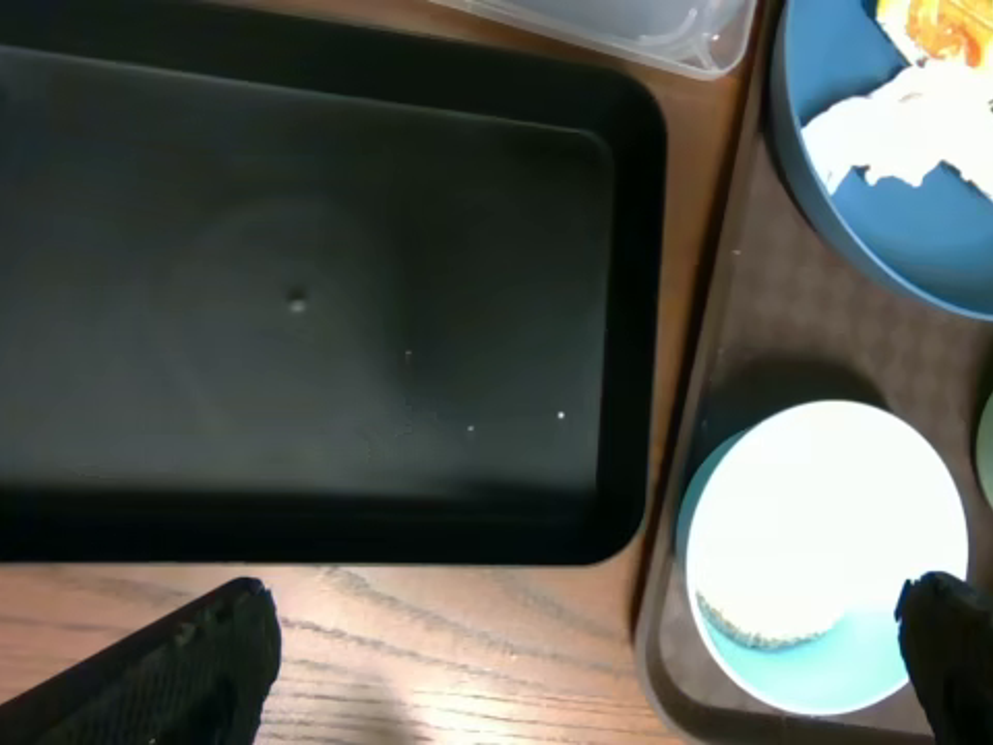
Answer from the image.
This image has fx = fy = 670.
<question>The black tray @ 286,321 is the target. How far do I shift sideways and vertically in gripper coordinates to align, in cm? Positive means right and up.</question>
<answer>[-11.4, -2.3]</answer>
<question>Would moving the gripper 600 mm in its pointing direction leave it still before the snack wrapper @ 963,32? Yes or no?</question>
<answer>no</answer>
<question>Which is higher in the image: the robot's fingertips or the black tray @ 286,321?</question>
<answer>the black tray @ 286,321</answer>
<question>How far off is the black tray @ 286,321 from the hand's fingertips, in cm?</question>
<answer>20.5</answer>
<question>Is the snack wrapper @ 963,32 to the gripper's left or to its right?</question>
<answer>right</answer>
